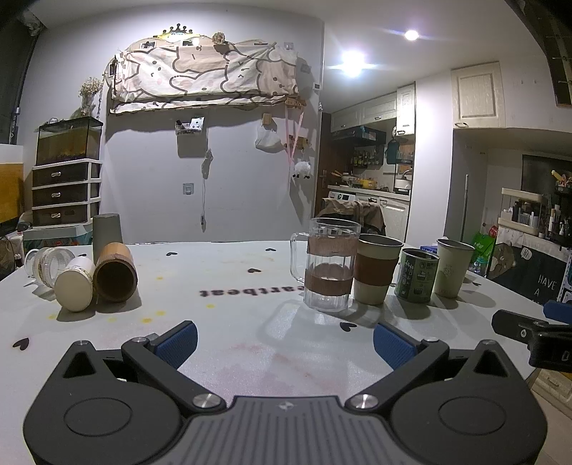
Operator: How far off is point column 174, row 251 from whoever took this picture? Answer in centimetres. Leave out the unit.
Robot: 62.5
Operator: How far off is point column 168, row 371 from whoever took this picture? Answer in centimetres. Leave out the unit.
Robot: 7.4
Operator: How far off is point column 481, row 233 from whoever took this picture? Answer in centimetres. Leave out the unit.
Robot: 178.5
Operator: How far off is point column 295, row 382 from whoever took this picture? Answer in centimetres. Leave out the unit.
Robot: 24.0
